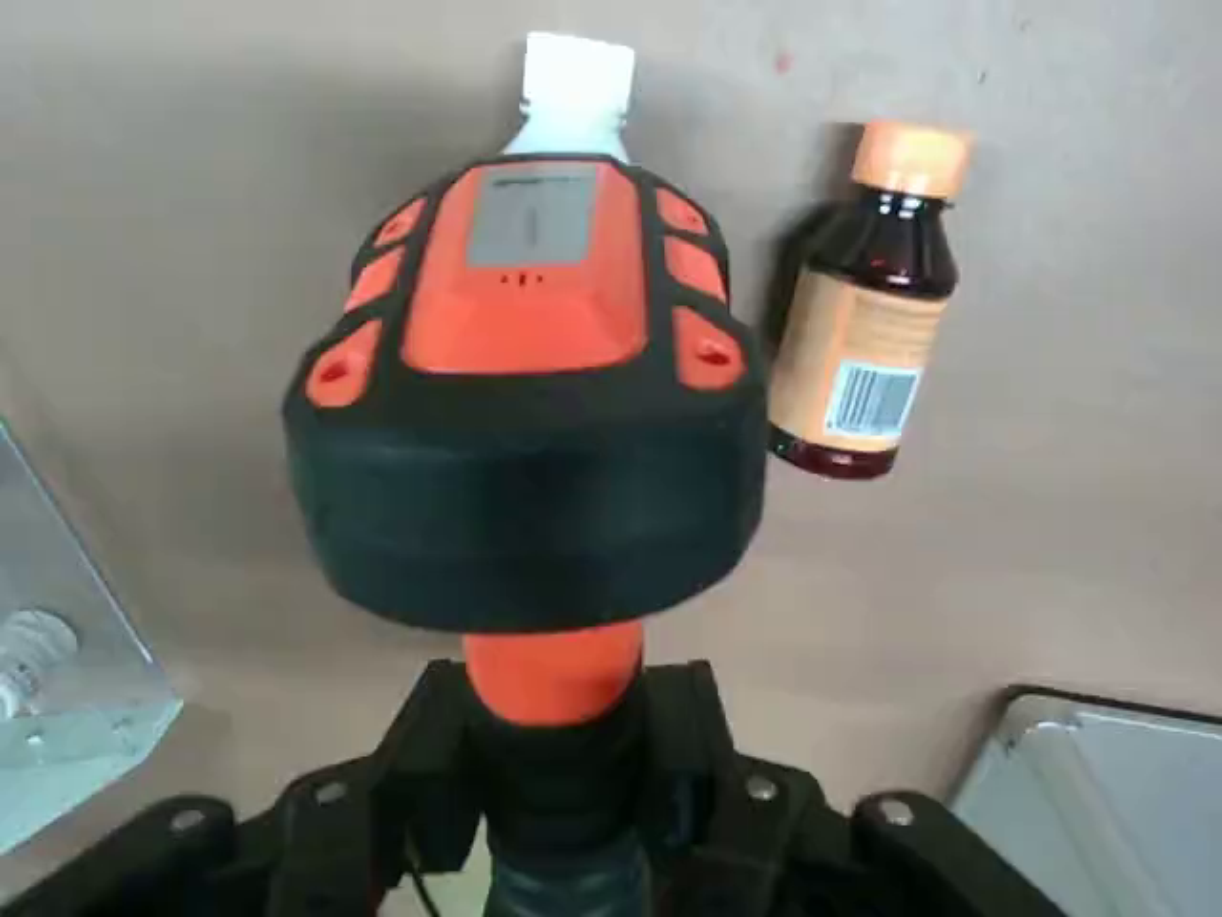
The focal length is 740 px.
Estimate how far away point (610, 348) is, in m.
0.084
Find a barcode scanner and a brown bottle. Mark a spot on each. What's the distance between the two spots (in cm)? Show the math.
Barcode scanner: at (526, 383), depth: about 8.0 cm
Brown bottle: at (863, 335), depth: about 20.6 cm
Offset across the image: about 8.3 cm
Depth offset = 20.6 - 8.0 = 12.6 cm
Distance = sqrt(offset across the image^2 + depth offset^2) = sqrt(8.3^2 + 12.6^2) = 15.1 cm
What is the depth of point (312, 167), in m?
0.230
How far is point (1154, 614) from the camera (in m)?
0.294
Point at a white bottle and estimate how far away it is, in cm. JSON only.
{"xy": [577, 81], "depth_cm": 18.7}
